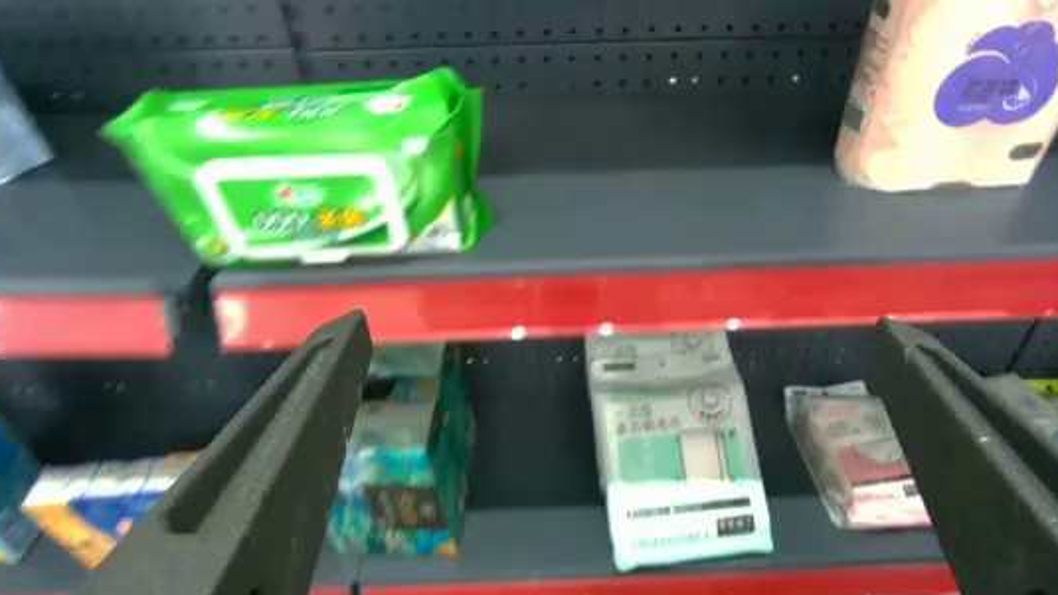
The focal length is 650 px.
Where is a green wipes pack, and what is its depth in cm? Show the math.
Pixel: (299, 163)
Edge pixels: (147, 185), (479, 157)
Size in pixels = √((479 − 147)² + (185 − 157)²) = 333 px
True size ≈ 21.1 cm
Distance = focal length × true size ÷ size in pixels = 650 × 21.1 ÷ 333 = 41.2 cm
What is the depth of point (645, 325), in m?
0.453
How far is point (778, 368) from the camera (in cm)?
91.0
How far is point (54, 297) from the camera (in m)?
0.450
